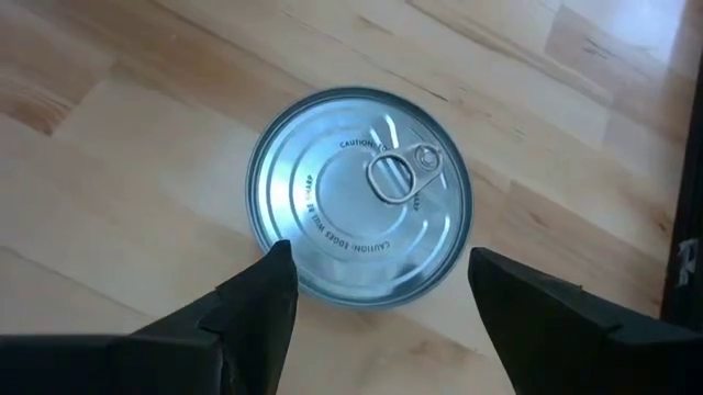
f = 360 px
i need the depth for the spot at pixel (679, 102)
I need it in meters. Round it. 0.23 m
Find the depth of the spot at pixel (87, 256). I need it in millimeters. 137 mm
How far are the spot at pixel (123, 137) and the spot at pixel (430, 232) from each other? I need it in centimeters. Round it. 14 cm
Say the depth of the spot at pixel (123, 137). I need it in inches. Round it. 6 in
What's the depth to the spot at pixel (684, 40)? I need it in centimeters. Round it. 24 cm
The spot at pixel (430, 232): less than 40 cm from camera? Yes
